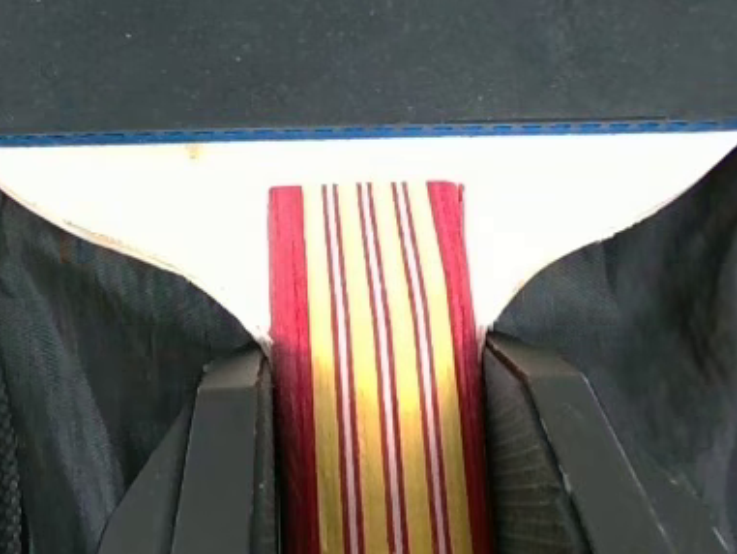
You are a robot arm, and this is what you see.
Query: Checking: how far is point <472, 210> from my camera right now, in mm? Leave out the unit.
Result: 103
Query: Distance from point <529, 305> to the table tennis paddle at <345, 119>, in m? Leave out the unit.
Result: 0.035
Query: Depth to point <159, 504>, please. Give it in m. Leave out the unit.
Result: 0.065
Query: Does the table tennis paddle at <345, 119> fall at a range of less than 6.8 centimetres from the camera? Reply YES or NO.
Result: NO
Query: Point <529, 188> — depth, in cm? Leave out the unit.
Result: 10.6
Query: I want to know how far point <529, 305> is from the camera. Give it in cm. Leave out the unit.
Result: 10.2
